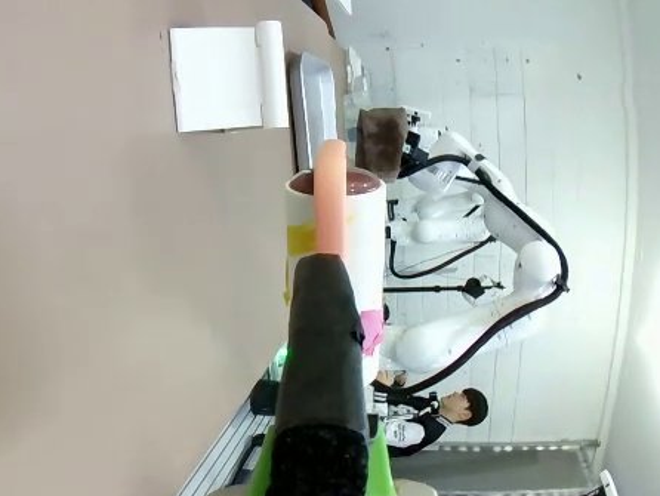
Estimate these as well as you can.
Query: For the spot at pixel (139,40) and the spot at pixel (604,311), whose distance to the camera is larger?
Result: the spot at pixel (604,311)
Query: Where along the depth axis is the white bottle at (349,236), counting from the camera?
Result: 0.7 ft
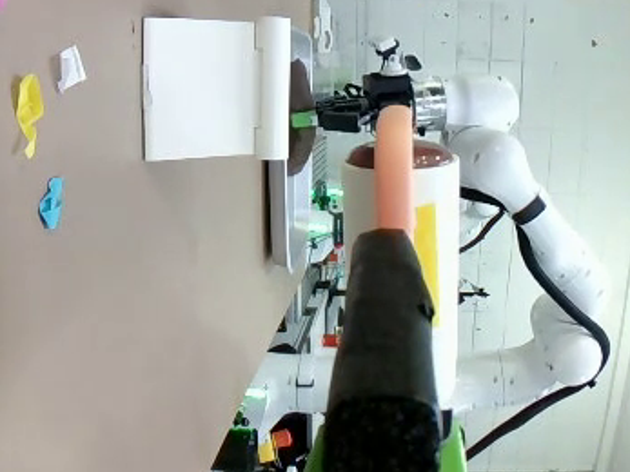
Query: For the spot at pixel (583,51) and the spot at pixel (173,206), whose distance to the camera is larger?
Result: the spot at pixel (583,51)
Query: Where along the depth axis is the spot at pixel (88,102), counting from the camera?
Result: 1.2 ft
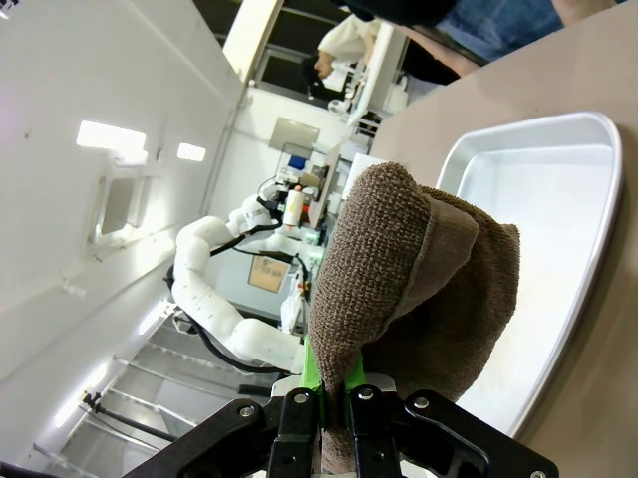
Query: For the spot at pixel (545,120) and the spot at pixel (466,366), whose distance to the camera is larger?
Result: the spot at pixel (545,120)
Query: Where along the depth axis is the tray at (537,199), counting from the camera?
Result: 1.0 ft
